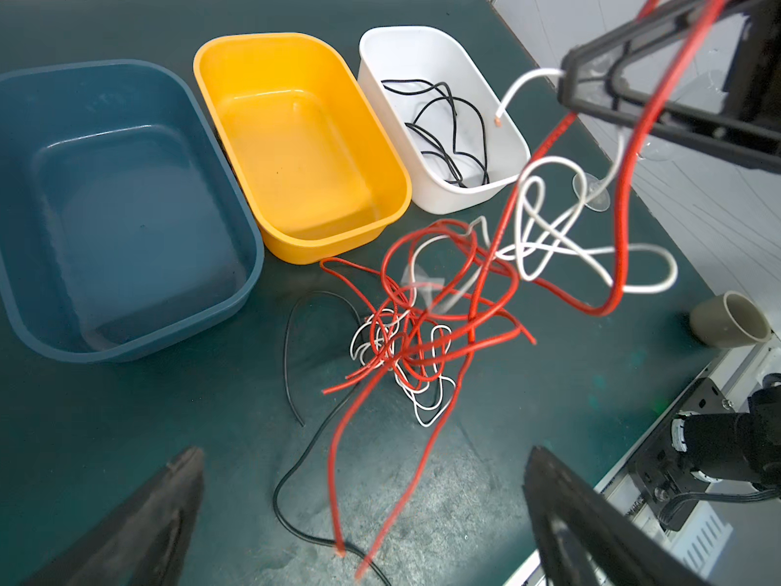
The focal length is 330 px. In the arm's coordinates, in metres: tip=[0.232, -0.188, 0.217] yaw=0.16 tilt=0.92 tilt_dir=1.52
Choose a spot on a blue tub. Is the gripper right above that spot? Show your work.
Blue tub: pixel (122, 235)
Spot straight below the gripper: (292, 452)
Gap right in the image ≈ -0.168 m
Gap up in the image ≈ 0.171 m
Image right, in the arm's axes = (cos(yaw), sin(yaw)) = (cos(0.16), sin(0.16)) = (0.987, 0.159)
Image up, in the arm's axes = (-sin(yaw), cos(yaw)) = (-0.159, 0.987)
Move = gap right · image right + gap up · image up = -0.168 · (0.987, 0.159) + 0.171 · (-0.159, 0.987) = (-0.193, 0.142) m
New position = tip + move = (0.232, -0.188) + (-0.193, 0.142) = (0.039, -0.046) m
Distance to move = √((-0.193)² + 0.142²) = 0.240 m
Lined up (within 0.02 m)? 0.240 ≥ 0.02, so no
